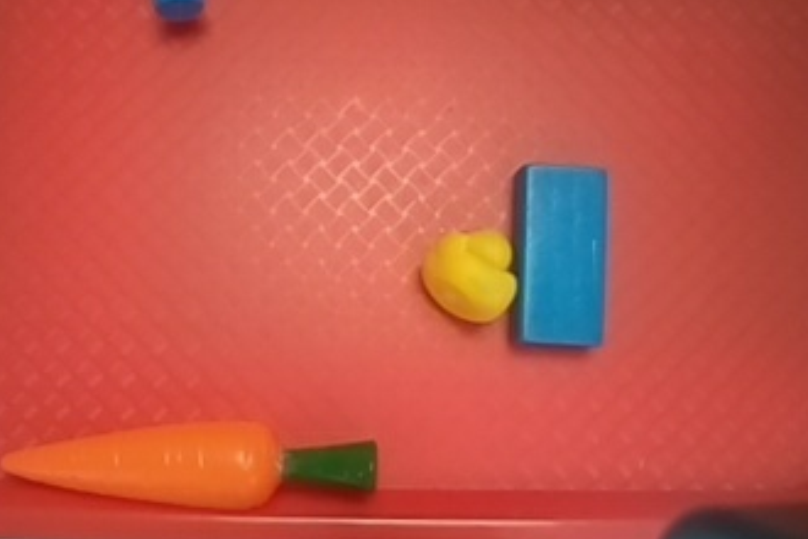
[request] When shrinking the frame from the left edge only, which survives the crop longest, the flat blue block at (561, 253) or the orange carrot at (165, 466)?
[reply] the flat blue block
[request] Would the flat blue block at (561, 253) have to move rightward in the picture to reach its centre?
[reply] no
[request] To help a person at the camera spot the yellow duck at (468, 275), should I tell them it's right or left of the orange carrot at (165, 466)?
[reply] right
